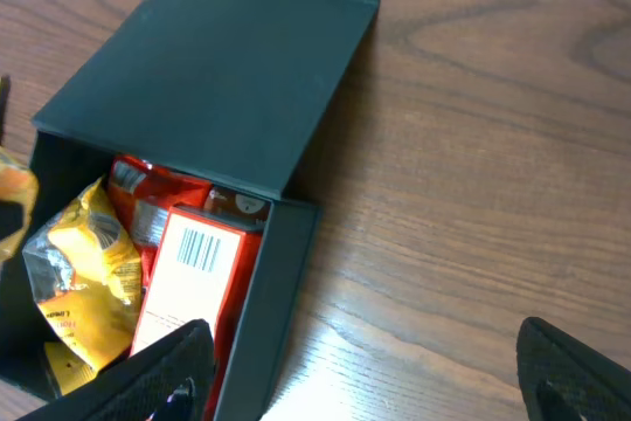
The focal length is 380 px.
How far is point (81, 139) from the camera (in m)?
0.26
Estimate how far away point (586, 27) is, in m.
0.27
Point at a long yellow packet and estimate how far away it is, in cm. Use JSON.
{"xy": [81, 257], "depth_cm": 26.2}
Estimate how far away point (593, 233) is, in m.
0.26
